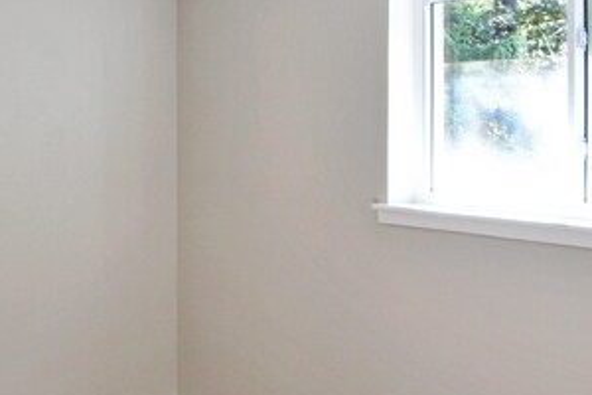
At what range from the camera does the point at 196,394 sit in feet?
15.9

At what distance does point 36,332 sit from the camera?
14.8 feet

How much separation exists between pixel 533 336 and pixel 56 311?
2.25 metres

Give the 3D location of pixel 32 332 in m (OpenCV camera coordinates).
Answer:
(-1.19, 0.61, 4.50)

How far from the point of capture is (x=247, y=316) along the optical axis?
450cm

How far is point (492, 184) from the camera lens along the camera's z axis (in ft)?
11.8

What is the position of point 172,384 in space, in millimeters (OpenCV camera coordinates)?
(-607, 920, 4940)

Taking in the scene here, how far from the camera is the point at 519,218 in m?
3.32

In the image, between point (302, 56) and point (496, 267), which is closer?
point (496, 267)

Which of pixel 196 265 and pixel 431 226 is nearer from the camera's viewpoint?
pixel 431 226

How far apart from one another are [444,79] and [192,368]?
6.38ft

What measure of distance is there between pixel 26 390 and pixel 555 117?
2586mm

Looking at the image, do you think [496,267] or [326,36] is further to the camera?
[326,36]

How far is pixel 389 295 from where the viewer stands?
3782 mm

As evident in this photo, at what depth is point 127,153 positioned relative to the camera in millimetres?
4751

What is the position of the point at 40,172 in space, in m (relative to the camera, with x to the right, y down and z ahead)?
(-1.15, -0.11, 4.49)

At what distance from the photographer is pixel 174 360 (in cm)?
494

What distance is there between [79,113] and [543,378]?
241 cm

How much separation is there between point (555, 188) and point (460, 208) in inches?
13.9

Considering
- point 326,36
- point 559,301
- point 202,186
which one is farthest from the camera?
point 202,186

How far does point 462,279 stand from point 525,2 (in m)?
0.93

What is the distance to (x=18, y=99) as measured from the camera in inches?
174

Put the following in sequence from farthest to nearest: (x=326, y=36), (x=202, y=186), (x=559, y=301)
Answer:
(x=202, y=186) → (x=326, y=36) → (x=559, y=301)
